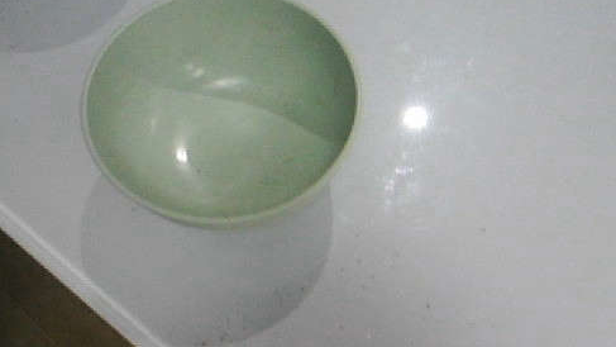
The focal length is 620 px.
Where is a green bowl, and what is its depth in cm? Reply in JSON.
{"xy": [219, 100], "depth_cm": 34.6}
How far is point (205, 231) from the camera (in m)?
0.336
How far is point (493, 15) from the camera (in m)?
0.391
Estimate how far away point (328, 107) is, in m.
0.329
